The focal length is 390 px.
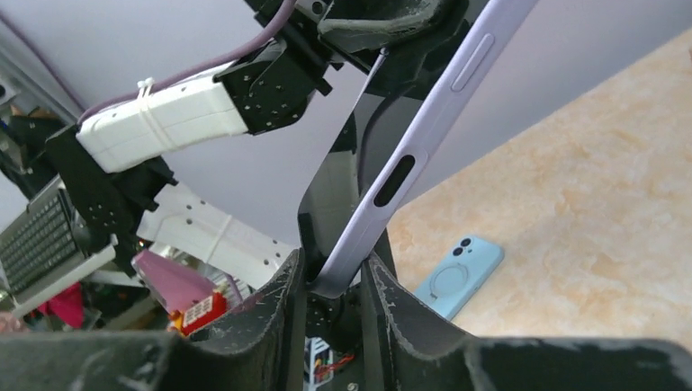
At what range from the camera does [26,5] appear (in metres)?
0.609

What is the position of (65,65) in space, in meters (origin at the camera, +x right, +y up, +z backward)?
(-0.471, 0.219, -0.652)

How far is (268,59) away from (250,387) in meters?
0.281

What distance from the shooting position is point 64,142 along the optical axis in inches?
14.87

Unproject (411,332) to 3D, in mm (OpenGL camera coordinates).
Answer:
(13, -27, -75)

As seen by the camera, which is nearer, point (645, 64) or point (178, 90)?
point (178, 90)

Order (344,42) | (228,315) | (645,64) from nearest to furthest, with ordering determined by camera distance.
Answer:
1. (228,315)
2. (344,42)
3. (645,64)

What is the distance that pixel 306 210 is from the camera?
0.168 meters

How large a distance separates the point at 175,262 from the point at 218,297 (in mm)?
148

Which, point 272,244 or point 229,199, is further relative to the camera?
point 229,199

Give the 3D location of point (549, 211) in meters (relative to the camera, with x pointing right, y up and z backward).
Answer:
(0.272, -0.022, -0.517)

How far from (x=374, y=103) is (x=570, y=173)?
493mm

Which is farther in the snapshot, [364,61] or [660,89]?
[660,89]

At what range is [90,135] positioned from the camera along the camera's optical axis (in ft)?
1.226

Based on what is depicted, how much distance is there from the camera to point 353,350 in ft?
1.754

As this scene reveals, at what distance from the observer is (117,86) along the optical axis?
672mm

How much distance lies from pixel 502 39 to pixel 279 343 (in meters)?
0.099

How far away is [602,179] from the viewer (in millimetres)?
500

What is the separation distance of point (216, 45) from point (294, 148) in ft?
0.717

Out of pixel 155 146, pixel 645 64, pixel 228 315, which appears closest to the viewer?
pixel 228 315

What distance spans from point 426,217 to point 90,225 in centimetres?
49.3

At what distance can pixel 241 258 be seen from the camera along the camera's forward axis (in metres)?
0.468

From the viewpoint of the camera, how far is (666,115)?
0.509 m
